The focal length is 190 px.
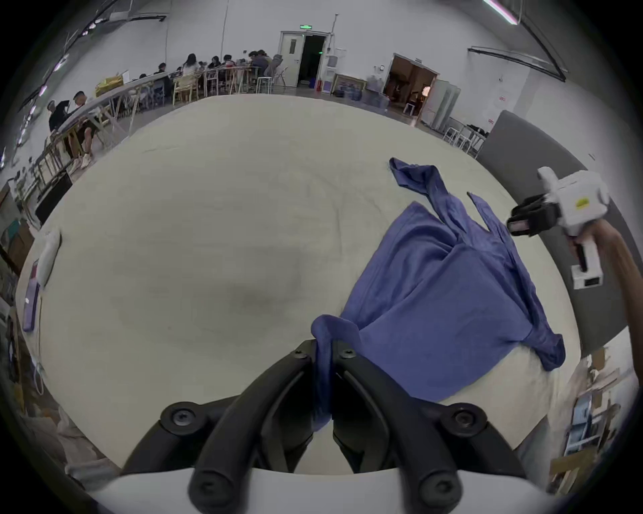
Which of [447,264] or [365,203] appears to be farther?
[365,203]

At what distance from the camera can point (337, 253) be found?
0.225 metres

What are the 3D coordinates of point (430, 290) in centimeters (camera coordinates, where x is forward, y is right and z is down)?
(21.3, 13.7, 4.2)

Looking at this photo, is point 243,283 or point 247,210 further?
point 247,210

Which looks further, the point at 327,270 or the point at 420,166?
the point at 420,166

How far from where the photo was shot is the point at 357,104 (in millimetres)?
4123

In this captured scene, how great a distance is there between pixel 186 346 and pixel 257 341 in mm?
69

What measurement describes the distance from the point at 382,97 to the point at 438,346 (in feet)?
21.346

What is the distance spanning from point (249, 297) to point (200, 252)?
0.085 meters

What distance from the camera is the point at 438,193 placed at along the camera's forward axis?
0.347 m

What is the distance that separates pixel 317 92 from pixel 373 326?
6624 mm

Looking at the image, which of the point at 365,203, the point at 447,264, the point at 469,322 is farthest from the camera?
the point at 365,203

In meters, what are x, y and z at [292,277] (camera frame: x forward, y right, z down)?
(0.196, -0.031, 0.020)

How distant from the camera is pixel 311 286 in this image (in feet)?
0.634

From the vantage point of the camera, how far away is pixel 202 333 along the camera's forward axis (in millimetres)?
144

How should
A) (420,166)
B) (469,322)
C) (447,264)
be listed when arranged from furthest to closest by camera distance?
1. (420,166)
2. (447,264)
3. (469,322)

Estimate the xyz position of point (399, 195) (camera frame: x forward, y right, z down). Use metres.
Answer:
(0.337, 0.150, -0.121)

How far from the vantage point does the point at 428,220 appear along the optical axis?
0.292 meters

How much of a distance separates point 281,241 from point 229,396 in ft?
0.561

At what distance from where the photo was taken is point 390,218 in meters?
0.286

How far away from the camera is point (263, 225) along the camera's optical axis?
0.230m

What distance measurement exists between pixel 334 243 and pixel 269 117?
0.566 meters

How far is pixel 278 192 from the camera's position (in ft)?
0.896
